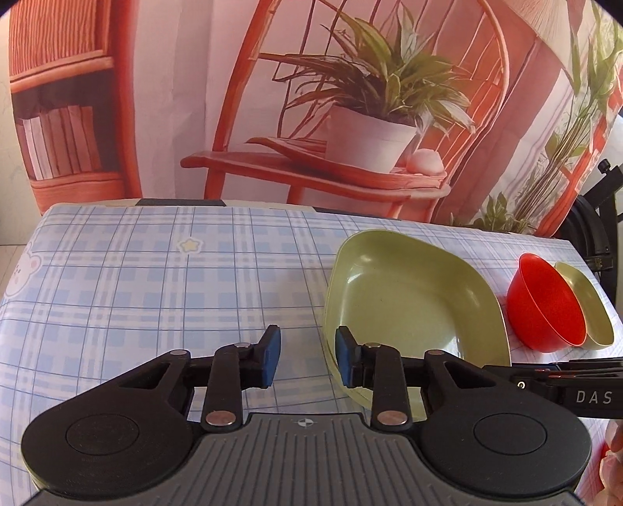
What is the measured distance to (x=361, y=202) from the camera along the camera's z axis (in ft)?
1.49

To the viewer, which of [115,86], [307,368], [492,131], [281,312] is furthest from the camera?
[492,131]

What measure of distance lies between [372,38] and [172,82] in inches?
9.37

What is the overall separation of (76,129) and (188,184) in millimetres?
185

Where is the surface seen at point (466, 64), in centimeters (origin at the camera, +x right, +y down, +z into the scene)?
(22.6, -28.1, 29.2)

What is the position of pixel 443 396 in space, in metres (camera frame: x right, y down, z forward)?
(0.035, 0.034, 0.062)

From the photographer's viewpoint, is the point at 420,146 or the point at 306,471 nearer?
the point at 306,471

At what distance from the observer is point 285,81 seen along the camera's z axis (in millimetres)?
296

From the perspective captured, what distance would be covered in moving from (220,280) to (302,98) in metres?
0.25

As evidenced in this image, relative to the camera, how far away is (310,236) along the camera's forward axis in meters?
0.25

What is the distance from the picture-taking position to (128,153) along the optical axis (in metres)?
0.31

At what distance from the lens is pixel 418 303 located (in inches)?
7.94

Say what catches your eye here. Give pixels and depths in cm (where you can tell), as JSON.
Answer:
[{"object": "green bowl", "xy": [588, 304]}, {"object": "green square plate", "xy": [409, 304], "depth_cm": 20.0}, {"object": "red bowl", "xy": [545, 304], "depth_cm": 24.8}, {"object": "table", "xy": [156, 273], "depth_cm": 18.7}]

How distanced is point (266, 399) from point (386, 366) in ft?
0.30

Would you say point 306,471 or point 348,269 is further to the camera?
point 348,269

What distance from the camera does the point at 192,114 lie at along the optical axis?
303 mm

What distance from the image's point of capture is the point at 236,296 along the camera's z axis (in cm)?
19.2

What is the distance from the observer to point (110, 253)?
0.19m
